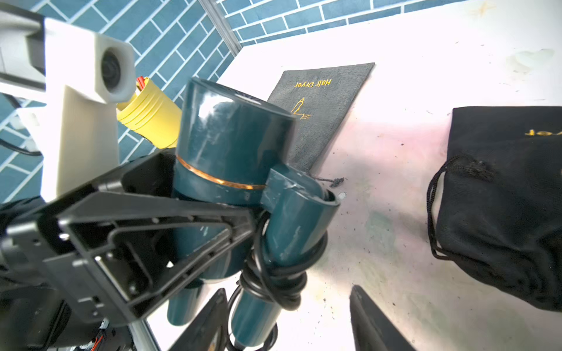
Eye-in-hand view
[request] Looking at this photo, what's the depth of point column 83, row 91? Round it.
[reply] 9 centimeters
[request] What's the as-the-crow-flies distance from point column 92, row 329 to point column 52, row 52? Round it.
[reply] 45 centimeters
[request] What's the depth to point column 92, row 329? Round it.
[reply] 34 centimeters
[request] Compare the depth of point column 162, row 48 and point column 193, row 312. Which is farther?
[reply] point column 162, row 48
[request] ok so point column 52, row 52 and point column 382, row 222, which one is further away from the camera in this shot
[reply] point column 382, row 222
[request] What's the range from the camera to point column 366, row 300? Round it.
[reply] 8 centimeters
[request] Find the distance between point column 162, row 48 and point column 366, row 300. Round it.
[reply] 76 centimeters
